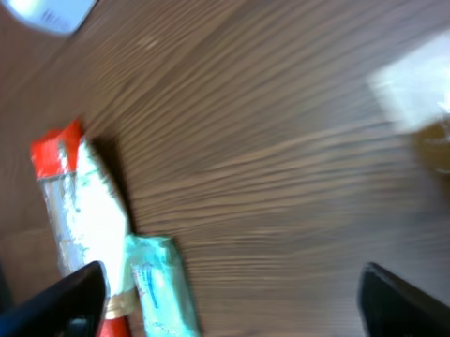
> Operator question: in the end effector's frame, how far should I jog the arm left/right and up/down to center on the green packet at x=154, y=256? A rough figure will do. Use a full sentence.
Move the gripper 8 cm to the left and 15 cm down.
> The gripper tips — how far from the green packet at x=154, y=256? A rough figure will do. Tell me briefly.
The green packet at x=154, y=256 is 25 cm away.
